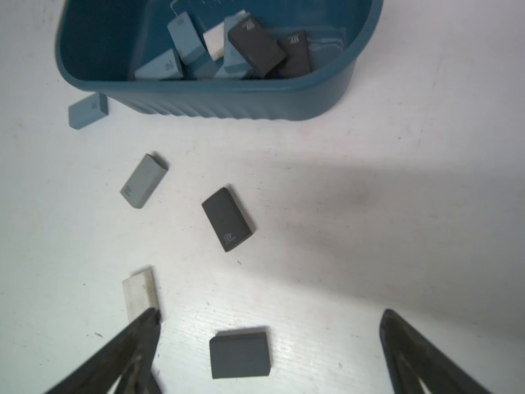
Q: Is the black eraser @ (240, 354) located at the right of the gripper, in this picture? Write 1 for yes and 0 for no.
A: 0
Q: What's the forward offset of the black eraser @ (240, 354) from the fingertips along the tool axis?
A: 3.5 cm
